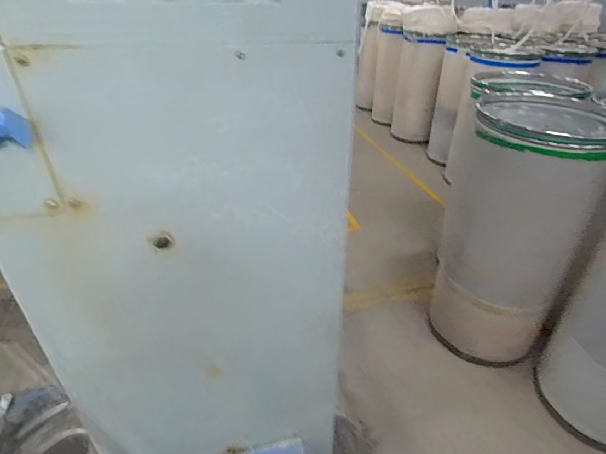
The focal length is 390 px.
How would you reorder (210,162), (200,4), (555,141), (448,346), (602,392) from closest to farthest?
(200,4)
(210,162)
(555,141)
(602,392)
(448,346)

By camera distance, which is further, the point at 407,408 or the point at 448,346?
the point at 448,346

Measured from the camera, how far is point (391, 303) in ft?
6.24

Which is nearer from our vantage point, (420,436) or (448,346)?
(420,436)

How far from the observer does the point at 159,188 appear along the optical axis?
68.5 centimetres

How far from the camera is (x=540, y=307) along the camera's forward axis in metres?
1.49

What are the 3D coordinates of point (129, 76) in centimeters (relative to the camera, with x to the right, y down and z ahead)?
(-25.2, -22.0, 58.1)

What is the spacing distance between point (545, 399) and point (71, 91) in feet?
6.39

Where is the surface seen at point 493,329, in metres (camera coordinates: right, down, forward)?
(0.823, 0.443, 1.638)

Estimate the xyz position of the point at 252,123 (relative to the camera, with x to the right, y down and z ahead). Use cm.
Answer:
(-8.3, -17.2, 64.8)

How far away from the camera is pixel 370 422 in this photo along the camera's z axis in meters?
1.54

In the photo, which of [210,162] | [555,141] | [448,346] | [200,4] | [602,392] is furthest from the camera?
[448,346]

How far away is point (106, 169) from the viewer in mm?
649

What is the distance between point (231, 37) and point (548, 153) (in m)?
1.09

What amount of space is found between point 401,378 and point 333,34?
1.36 m

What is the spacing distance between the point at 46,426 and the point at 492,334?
71.58 inches

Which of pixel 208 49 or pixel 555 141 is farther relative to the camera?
pixel 555 141

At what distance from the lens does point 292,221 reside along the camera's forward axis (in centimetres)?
76.3

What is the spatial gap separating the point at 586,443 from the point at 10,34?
2027mm

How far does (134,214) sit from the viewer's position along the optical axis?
2.297ft

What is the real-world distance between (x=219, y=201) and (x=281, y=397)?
624mm

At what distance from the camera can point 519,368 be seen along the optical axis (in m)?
1.62

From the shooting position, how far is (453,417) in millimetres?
1482
